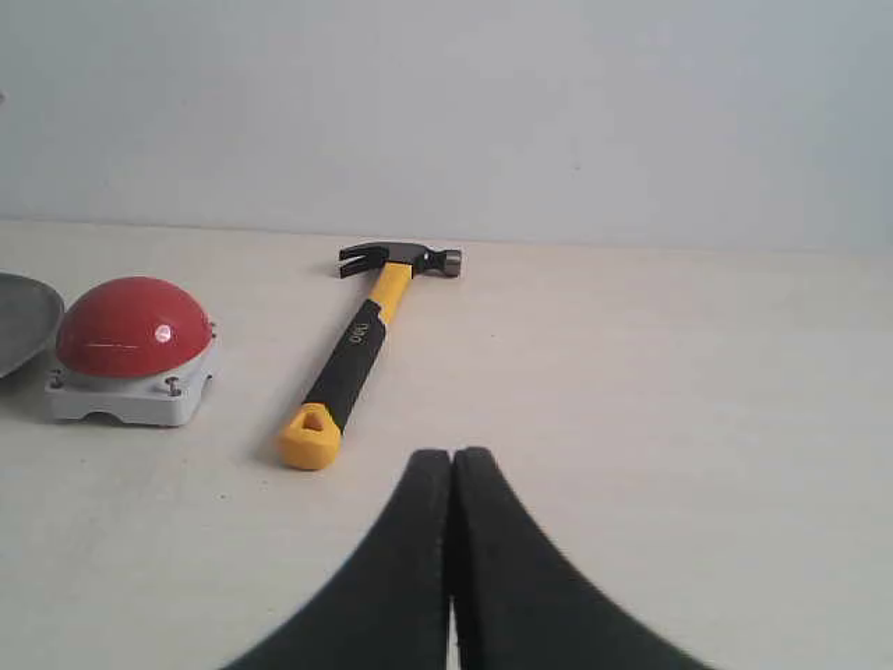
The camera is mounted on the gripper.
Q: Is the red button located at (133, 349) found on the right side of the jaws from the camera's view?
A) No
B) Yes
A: A)
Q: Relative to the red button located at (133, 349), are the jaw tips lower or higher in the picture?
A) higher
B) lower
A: B)
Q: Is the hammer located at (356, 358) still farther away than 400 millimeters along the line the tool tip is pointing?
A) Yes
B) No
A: B)
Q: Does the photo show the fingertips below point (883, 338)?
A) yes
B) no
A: A)
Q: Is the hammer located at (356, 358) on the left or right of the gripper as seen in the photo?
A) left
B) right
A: A)
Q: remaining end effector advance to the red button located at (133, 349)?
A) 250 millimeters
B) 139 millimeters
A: A)
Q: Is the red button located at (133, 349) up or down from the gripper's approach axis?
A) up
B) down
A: B)
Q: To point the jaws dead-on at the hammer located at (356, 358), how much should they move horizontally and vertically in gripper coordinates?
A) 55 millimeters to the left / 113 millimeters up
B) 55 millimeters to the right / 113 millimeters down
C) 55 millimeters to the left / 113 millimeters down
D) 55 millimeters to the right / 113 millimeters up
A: C)
